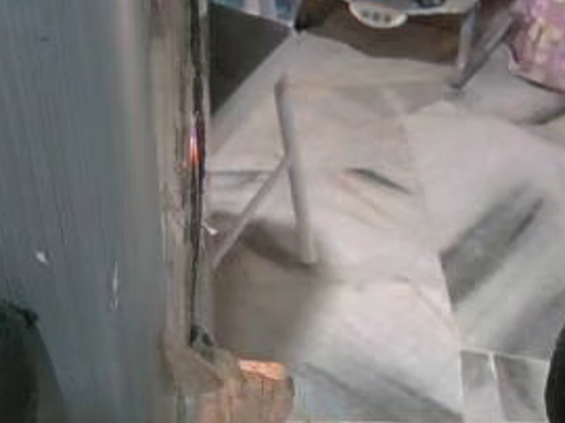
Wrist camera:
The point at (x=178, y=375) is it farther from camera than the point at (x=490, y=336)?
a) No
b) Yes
a
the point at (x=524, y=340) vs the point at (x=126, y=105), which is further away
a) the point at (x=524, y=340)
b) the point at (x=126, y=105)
a
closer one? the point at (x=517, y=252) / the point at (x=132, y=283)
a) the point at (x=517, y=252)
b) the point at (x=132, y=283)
b
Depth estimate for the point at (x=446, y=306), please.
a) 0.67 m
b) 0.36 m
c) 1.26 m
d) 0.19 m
c
